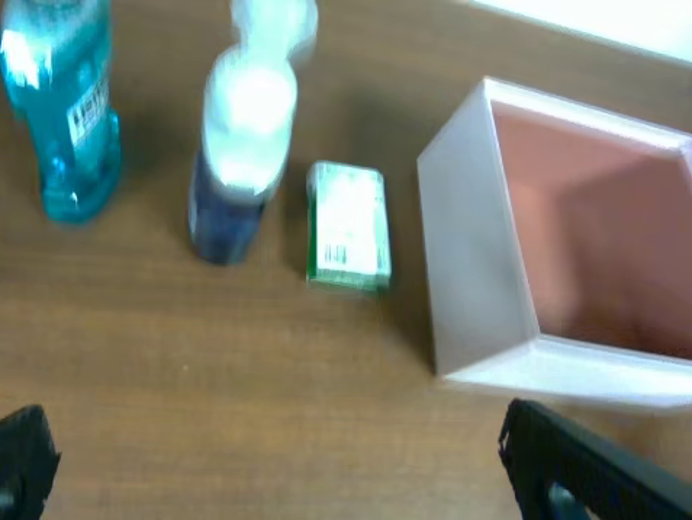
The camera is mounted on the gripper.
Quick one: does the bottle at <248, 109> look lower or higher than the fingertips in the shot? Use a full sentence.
In the shot, the bottle at <248, 109> appears higher than the fingertips.
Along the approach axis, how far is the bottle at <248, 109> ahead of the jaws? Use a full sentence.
Projected onto the approach axis, the distance from the fingertips to the bottle at <248, 109> comes to 15.0 cm.
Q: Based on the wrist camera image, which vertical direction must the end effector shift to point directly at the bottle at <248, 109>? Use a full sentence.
Judging by the wrist camera, the tool tip reaches alignment with the bottle at <248, 109> by moving up.
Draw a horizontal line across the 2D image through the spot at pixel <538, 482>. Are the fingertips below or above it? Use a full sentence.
In the 2D image, the fingertips are above the spot at pixel <538, 482>.
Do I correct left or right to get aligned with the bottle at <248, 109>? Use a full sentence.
To grasp the bottle at <248, 109>, the jaws have to slide left.
